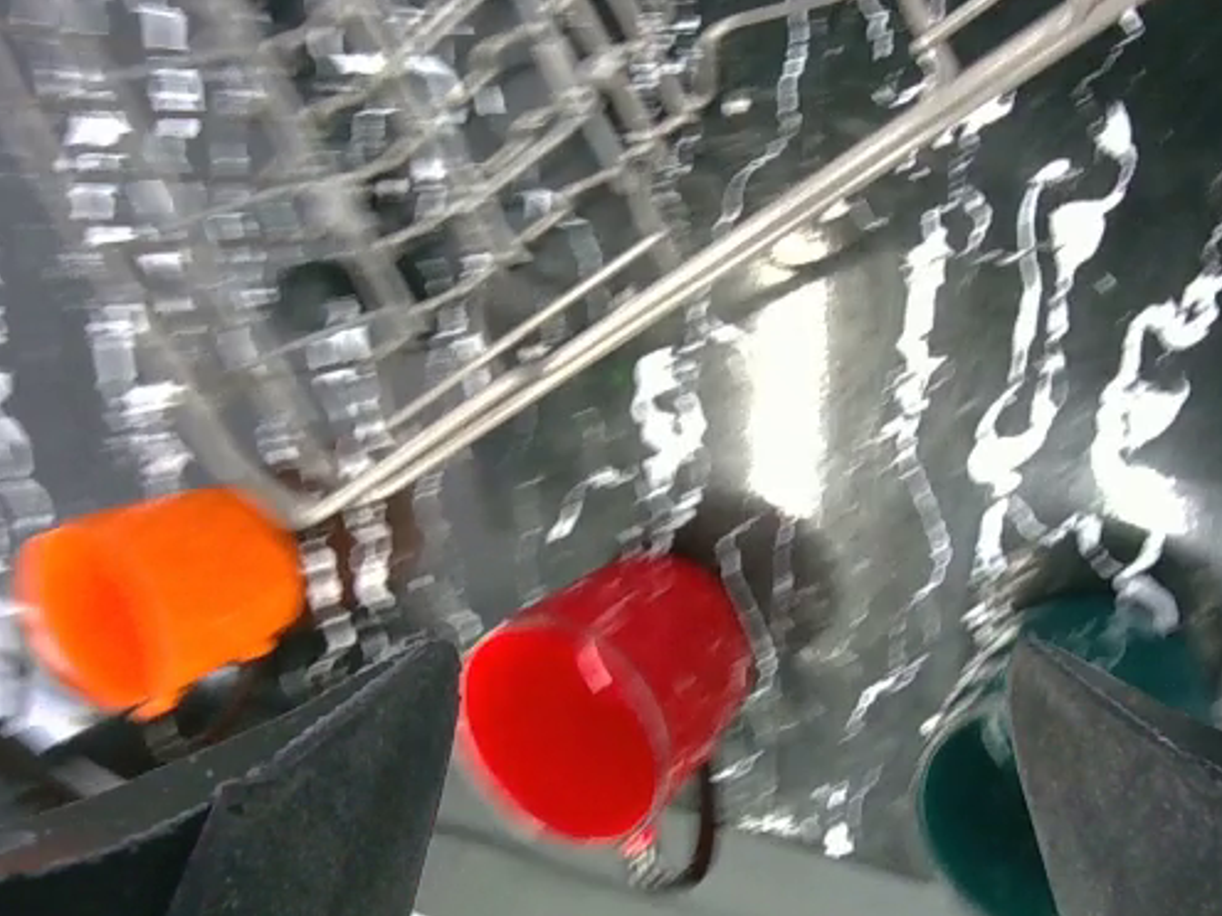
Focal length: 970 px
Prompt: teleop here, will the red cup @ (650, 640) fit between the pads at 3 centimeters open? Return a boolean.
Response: false

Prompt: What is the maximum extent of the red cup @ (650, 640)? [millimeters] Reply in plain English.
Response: In the real world, the longest dimension of the red cup @ (650, 640) is about 113 millimeters.

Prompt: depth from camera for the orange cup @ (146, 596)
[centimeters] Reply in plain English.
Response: From the lens, the orange cup @ (146, 596) is about 41 centimeters away.

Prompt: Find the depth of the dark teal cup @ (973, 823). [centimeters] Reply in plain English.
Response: The dark teal cup @ (973, 823) appears at a camera distance of 31 centimeters.

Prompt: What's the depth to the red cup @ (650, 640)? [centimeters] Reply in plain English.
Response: The estimated depth of the red cup @ (650, 640) from the camera is 34 centimeters.

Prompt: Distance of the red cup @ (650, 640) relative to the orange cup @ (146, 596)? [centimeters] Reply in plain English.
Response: Taking depth into account, the orange cup @ (146, 596) and the red cup @ (650, 640) are 24 centimeters apart.

